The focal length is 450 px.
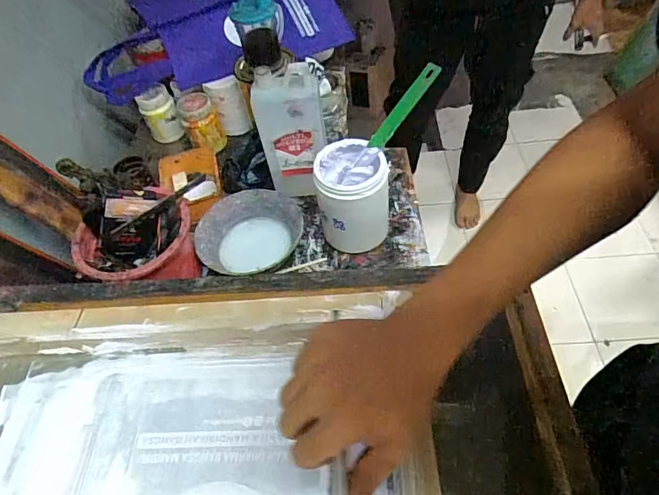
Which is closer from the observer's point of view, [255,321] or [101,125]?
[255,321]

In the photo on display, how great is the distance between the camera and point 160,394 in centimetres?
42.0

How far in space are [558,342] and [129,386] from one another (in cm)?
131.7

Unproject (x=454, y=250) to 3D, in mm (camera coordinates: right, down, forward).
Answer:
(461, 10, 1657)

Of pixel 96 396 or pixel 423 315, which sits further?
pixel 96 396

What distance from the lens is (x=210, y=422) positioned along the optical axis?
40.1cm

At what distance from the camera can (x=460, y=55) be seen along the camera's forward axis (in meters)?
1.291

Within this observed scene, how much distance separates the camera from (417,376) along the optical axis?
0.296 metres

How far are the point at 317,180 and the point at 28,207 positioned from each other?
0.411 metres

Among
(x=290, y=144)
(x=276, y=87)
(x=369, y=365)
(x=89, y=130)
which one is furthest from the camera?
(x=89, y=130)

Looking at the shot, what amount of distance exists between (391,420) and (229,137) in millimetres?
739

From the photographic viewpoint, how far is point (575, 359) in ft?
4.435

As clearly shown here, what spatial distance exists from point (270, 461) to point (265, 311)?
0.422 feet

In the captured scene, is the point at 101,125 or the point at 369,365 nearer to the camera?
the point at 369,365

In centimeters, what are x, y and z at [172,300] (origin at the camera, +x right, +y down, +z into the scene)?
(-16.9, 5.7, 48.5)

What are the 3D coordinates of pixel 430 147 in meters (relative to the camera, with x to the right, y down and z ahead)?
(0.424, -0.421, 1.891)

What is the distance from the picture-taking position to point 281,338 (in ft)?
1.448

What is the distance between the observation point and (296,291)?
480 millimetres

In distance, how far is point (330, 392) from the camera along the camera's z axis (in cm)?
29.3

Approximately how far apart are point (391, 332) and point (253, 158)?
538 millimetres

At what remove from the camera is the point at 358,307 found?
418 mm

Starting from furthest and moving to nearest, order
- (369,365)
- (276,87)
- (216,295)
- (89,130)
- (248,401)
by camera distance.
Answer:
(89,130) > (276,87) > (216,295) > (248,401) > (369,365)

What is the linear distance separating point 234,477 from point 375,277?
0.231 metres
